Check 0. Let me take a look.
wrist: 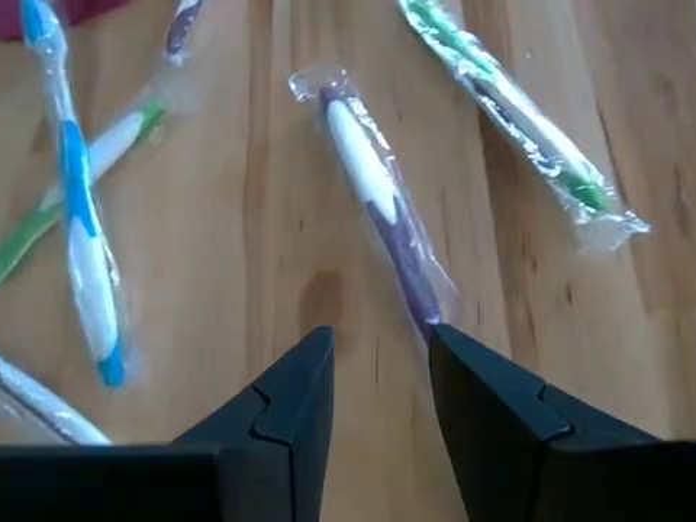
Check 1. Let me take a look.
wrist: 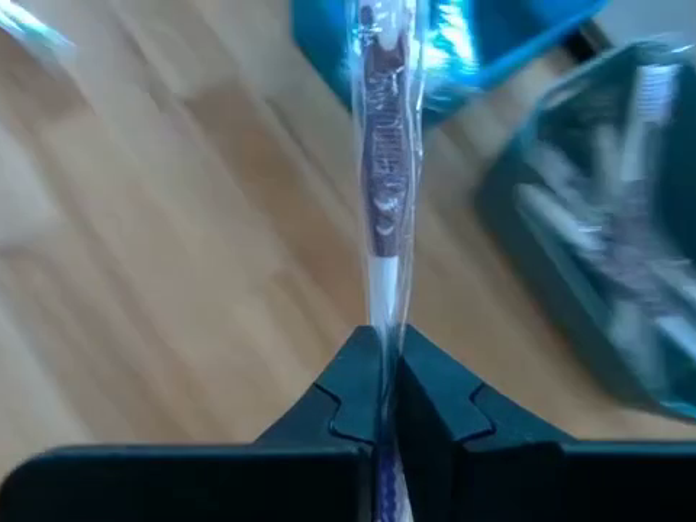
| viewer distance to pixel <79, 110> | 0.253 metres |
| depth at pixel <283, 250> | 0.261 metres |
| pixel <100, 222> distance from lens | 0.240 metres |
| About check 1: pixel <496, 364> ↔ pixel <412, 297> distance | 0.063 metres |
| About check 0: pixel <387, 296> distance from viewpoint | 0.169 metres |
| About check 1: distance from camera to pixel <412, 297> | 0.272 metres |
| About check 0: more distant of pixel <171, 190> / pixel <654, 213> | pixel <171, 190> |
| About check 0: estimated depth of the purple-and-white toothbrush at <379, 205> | 0.168 metres |
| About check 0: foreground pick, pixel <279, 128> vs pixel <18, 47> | pixel <279, 128> |
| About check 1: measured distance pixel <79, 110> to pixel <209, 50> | 0.084 metres |
